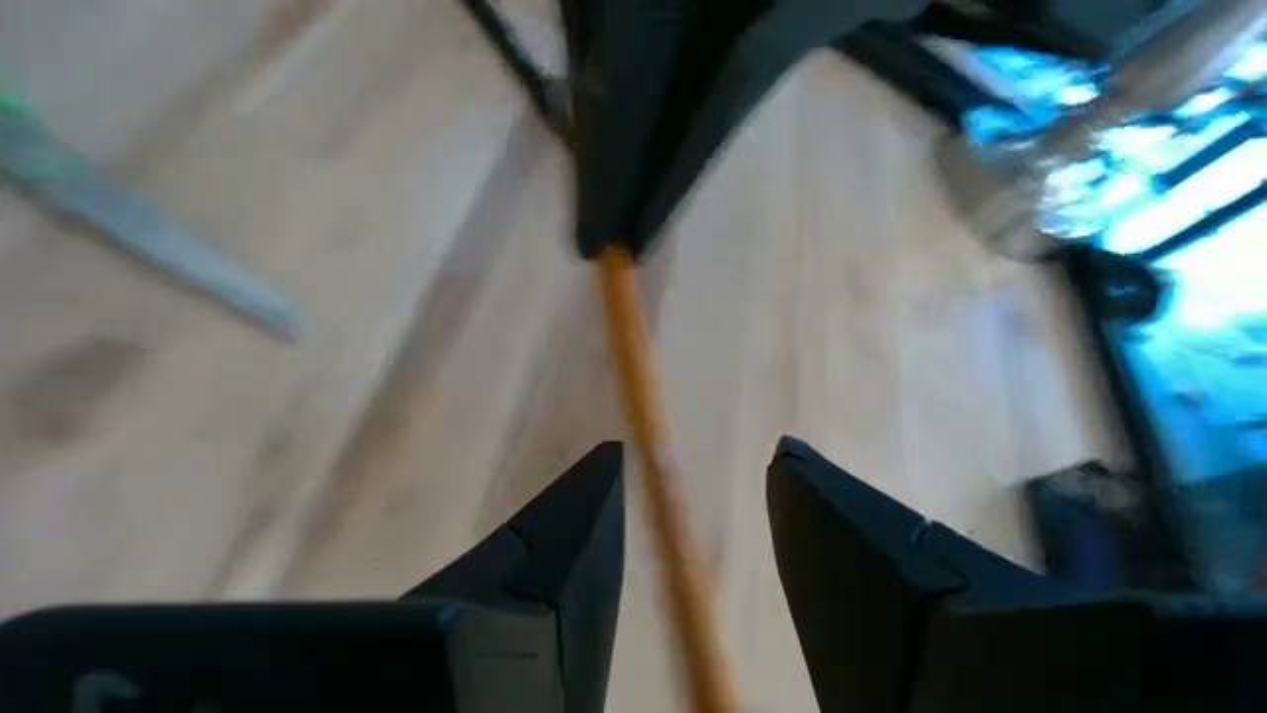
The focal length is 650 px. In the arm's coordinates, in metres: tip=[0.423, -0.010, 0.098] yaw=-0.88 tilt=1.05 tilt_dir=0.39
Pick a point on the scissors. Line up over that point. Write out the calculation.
Scissors: at (139, 222)
Where the gripper would land: (512, 610)
Error right in the image ≈ -0.127 m
Error up in the image ≈ 0.092 m
Image right, in the arm's axes = (cos(yaw), sin(yaw)) = (cos(-0.88), sin(-0.88)) = (0.637, -0.771)
Image up, in the arm's axes = (-sin(yaw), cos(yaw)) = (0.771, 0.637)
Move = error right * image right + error up * image up = -0.127 * (0.637, -0.771) + 0.092 * (0.771, 0.637) = (-0.010, 0.157) m
Target = tip + move = (0.423, -0.010) + (-0.010, 0.157) = (0.413, 0.147) m
Distance to move = sqrt((-0.010)^2 + 0.157^2) = 0.157 m
Already lined up (within 0.02 m)? 0.157 >= 0.02, so no
